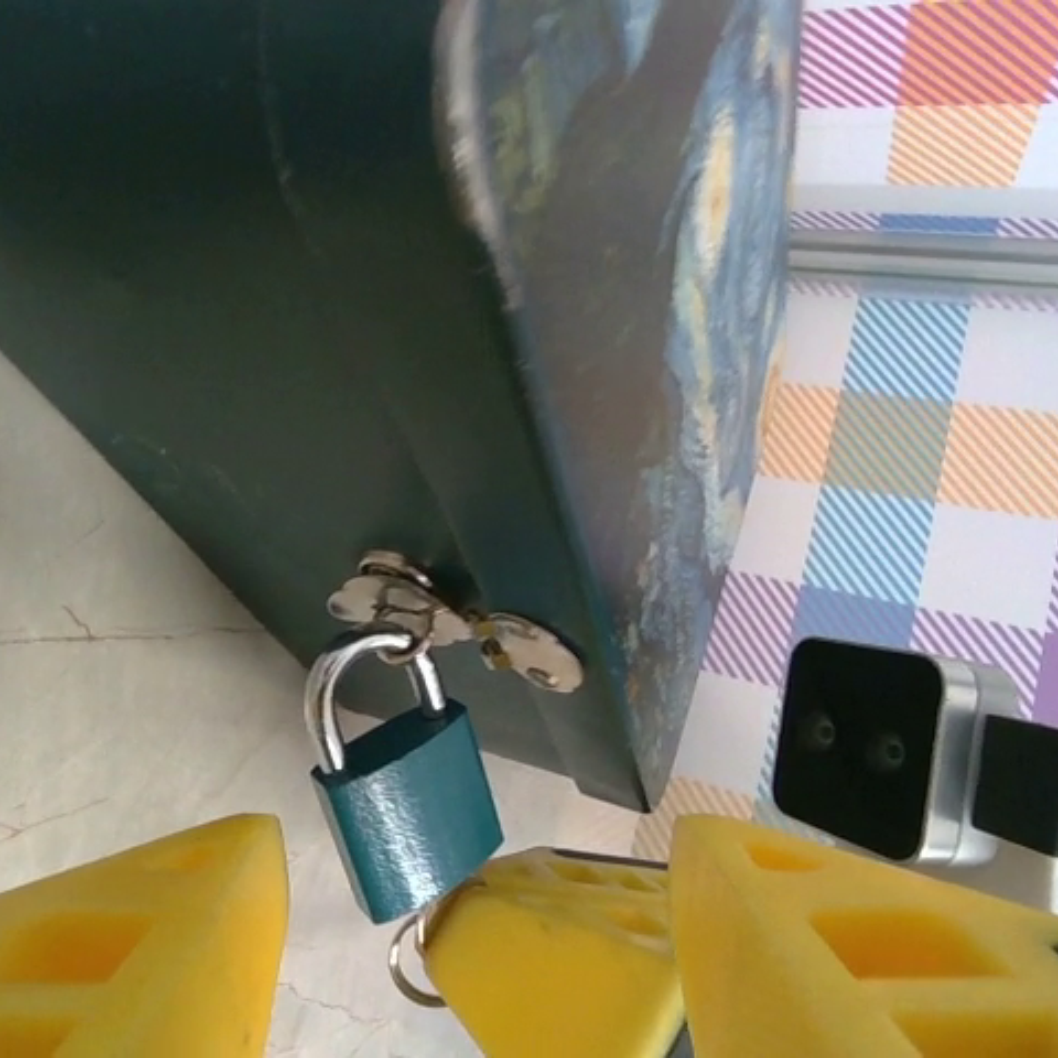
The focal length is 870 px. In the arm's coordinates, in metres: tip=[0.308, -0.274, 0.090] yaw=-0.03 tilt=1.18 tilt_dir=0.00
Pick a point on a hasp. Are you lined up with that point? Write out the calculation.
Hasp: at (439, 618)
Spot straight below the gripper: (4, 713)
Offset right in the image ≈ 0.030 m
Offset up in the image ≈ 0.010 m
Image right, in the arm's axes = (cos(yaw), sin(yaw)) = (cos(-0.03), sin(-0.03)) = (1.000, -0.030)
Image up, in the arm's axes = (-sin(yaw), cos(yaw)) = (0.030, 1.000)
Move = offset right × image right + offset up × image up = 0.030 × (1.000, -0.030) + 0.010 × (0.030, 1.000) = (0.030, 0.009) m
New position = tip + move = (0.308, -0.274) + (0.030, 0.009) = (0.338, -0.265) m
Length of the move = √(0.030² + 0.009²) = 0.031 m
Lined up (within 0.02 m)? 0.031 ≥ 0.02, so no
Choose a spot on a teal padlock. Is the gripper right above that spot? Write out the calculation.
Teal padlock: at (406, 805)
Spot straight below the gripper: (4, 713)
Offset right in the image ≈ 0.018 m
Offset up in the image ≈ -0.014 m
Image right, in the arm's axes = (cos(yaw), sin(yaw)) = (cos(-0.03), sin(-0.03)) = (1.000, -0.030)
Image up, in the arm's axes = (-sin(yaw), cos(yaw)) = (0.030, 1.000)
Move = offset right × image right + offset up × image up = 0.018 × (1.000, -0.030) + (-0.014) × (0.030, 1.000) = (0.018, -0.015) m
New position = tip + move = (0.308, -0.274) + (0.018, -0.015) = (0.326, -0.289) m
Length of the move = √(0.018² + (-0.015)²) = 0.023 m
Lined up (within 0.02 m)? 0.023 ≥ 0.02, so no
